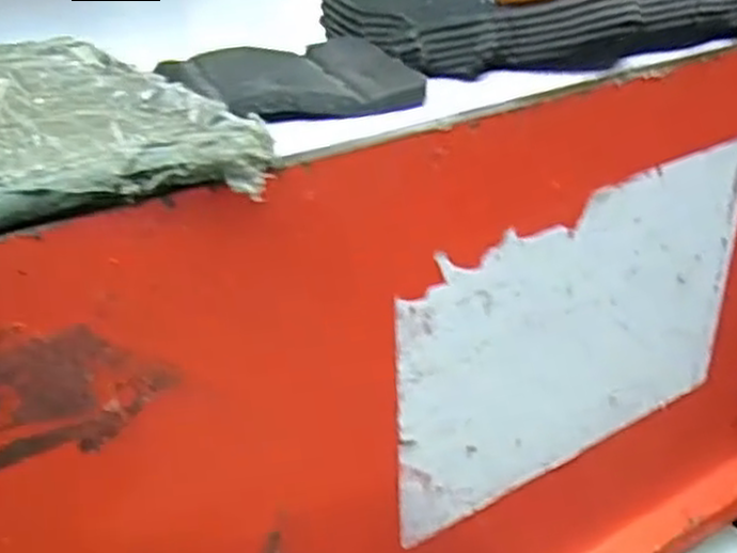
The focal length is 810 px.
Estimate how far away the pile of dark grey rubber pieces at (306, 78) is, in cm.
37.4
